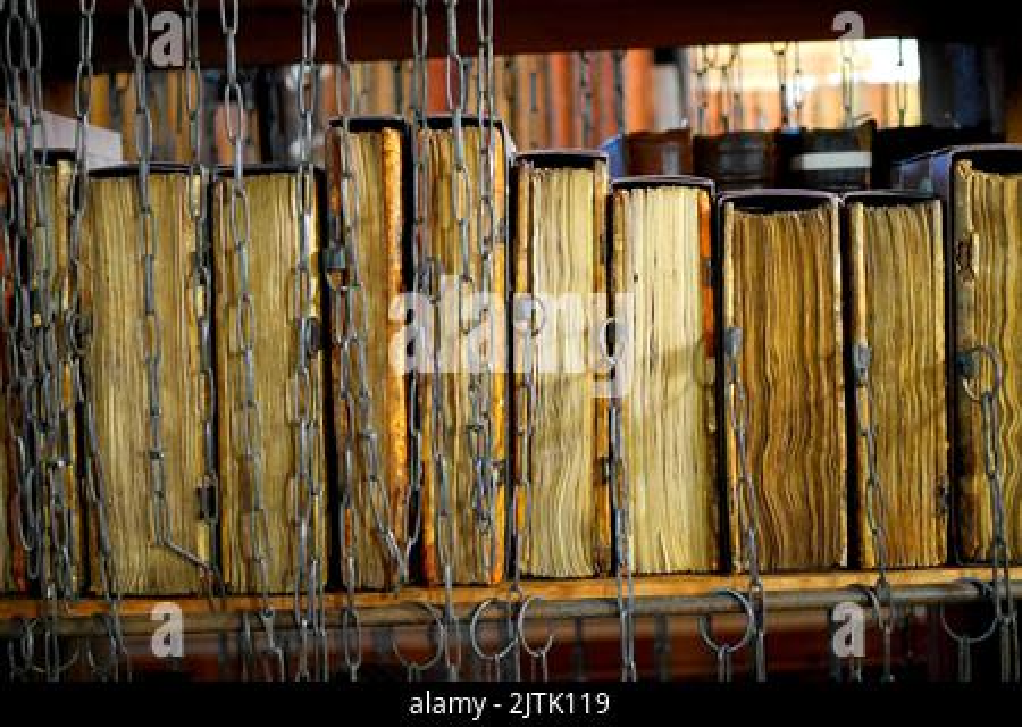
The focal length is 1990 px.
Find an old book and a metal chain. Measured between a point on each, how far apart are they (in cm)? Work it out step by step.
Old book: at (382, 330), depth ≈ 145.2 cm
Metal chain: at (623, 523), depth ≈ 146.5 cm
Offset in the image plane ≈ 22.7 cm
Depth offset = 146.5 − 145.2 = 1.3 cm
Distance = √(offset in the image plane² + depth offset²) = √(22.7² + 1.3²) = 22.7 cm
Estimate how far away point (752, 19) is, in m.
1.738
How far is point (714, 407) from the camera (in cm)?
147.8
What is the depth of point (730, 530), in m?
1.475
